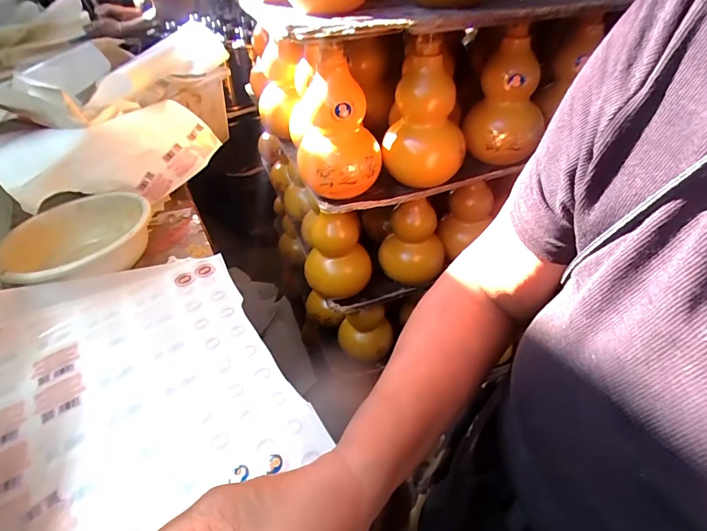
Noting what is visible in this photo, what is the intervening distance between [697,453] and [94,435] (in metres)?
0.439

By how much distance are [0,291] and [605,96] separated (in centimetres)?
59.2

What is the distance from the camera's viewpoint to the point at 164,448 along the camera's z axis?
364 mm

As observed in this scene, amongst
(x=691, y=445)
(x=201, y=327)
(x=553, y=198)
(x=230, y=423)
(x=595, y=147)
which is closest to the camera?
(x=691, y=445)

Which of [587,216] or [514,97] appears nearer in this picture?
[587,216]

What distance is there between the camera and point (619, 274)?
0.186 m

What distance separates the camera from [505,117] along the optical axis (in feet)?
1.712

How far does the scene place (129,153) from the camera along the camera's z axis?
588 millimetres

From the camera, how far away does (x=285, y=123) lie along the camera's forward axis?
2.144ft

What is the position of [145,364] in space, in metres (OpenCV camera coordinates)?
(-0.219, 0.104, 0.431)

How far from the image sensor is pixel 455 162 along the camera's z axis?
499mm

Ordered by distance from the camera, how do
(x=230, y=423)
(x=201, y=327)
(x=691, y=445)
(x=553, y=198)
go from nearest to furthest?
(x=691, y=445) < (x=553, y=198) < (x=230, y=423) < (x=201, y=327)

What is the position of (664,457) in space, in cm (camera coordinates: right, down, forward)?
(12.5, 7.7, 16.4)

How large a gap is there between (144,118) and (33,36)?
2.157 feet

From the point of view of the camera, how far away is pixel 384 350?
756 mm

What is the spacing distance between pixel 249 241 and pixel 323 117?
3.624ft

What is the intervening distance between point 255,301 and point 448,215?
2.950ft

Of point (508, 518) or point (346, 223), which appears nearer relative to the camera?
point (508, 518)

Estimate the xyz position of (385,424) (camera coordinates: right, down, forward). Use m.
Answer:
(0.020, 0.101, 0.259)

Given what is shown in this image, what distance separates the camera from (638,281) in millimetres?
179

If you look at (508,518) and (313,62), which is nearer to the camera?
(508,518)

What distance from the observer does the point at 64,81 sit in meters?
0.874

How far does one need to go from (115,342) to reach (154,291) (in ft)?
0.267
